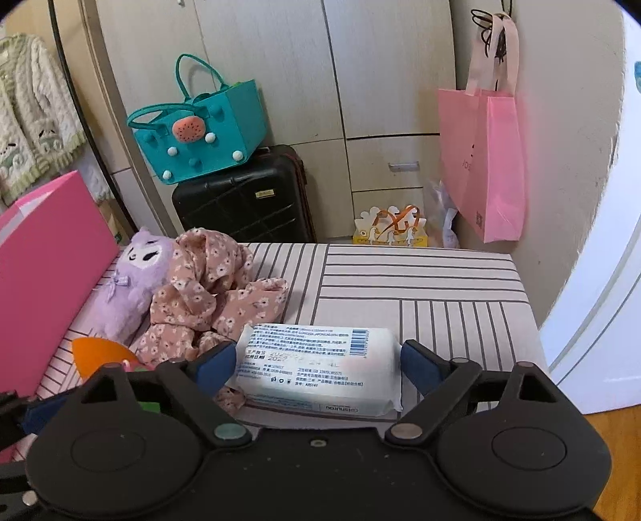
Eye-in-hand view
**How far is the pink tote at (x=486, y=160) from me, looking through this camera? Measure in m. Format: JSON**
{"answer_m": 0.396}

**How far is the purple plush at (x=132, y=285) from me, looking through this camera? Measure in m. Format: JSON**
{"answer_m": 0.193}

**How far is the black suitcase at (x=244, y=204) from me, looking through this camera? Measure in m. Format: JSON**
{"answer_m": 0.748}

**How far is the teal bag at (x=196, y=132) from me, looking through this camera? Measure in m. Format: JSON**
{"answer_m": 0.618}

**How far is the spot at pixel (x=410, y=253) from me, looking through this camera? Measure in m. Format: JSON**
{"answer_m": 0.221}

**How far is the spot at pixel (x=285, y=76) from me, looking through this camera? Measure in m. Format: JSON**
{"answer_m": 0.695}

